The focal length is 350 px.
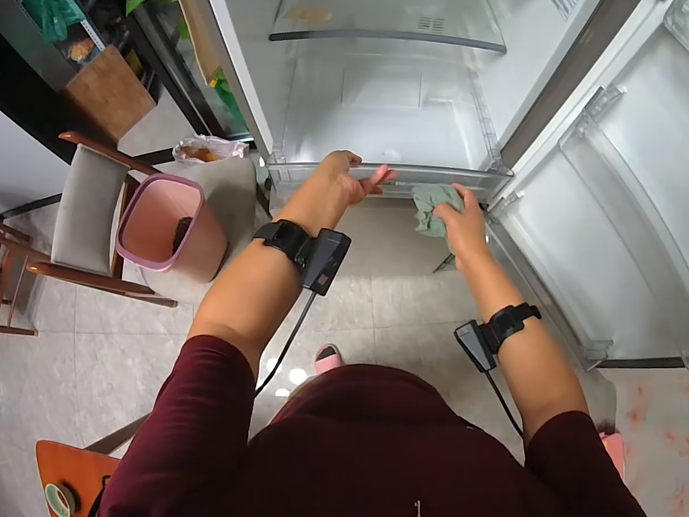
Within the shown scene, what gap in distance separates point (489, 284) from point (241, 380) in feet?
1.061

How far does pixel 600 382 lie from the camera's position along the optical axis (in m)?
1.313

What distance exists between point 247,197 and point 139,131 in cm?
125.0

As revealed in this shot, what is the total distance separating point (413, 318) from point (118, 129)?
6.310 feet

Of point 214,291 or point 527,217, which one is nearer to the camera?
point 214,291

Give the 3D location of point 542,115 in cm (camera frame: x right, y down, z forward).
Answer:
(29.1, -22.0, 43.3)

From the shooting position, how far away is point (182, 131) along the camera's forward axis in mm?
1804

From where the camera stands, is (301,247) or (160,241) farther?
(160,241)

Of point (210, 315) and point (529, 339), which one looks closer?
point (210, 315)

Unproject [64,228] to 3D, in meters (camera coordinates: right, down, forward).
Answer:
(-0.789, -0.095, 0.745)

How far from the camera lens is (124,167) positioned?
951mm

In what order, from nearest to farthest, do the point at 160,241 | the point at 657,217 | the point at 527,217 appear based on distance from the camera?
the point at 657,217 → the point at 527,217 → the point at 160,241

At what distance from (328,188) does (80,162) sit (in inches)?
33.89

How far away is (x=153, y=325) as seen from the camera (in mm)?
1476

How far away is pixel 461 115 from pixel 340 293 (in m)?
0.896

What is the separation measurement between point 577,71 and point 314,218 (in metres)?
0.387

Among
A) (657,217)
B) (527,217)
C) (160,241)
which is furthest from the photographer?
(160,241)

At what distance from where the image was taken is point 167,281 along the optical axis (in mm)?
1045

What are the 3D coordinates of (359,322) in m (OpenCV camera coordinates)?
(0.061, 0.263, 1.424)

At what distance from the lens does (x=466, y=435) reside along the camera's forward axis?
320 millimetres

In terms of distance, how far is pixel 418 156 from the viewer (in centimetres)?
72.9

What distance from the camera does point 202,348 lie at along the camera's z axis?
0.975ft

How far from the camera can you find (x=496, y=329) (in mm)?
406
